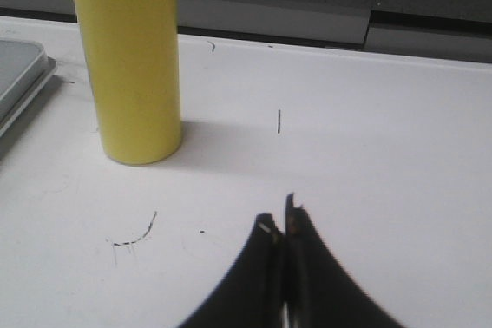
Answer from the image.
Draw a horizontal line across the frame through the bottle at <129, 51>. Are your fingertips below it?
yes
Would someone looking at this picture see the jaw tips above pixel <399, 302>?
yes
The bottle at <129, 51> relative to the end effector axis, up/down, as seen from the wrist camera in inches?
up: 0.8
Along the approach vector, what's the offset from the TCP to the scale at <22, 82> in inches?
9.6
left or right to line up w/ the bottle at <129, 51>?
left
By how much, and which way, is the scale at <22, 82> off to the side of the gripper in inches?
left: 8.3
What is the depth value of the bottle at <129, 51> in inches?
10.7
